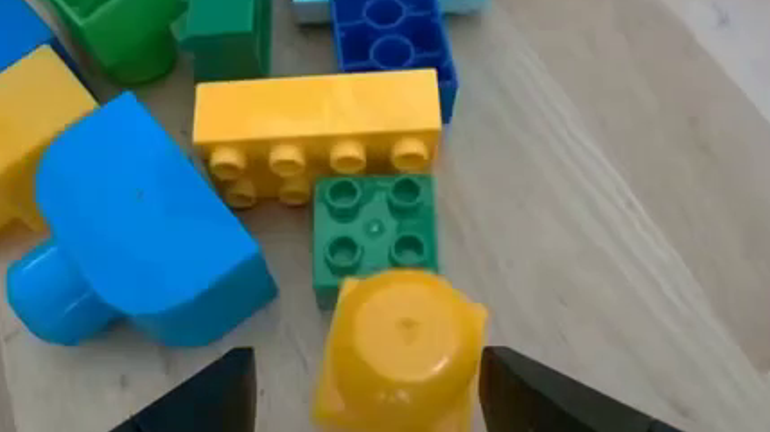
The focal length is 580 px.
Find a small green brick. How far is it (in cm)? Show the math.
Location: (374, 224)
Edges: (313, 243), (437, 239)
Span in pixels = sqrt((437 - 313)^2 + (243 - 239)^2) = 124 px
Real span ≈ 3.1 cm
Distance from the camera = focal length * real span / span in pixels = 580 * 3.1 / 124 = 14.5 cm
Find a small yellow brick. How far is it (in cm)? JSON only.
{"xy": [402, 355], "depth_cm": 10.0}
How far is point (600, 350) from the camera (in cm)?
15.0
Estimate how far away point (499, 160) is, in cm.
17.3
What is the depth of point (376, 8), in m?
0.174
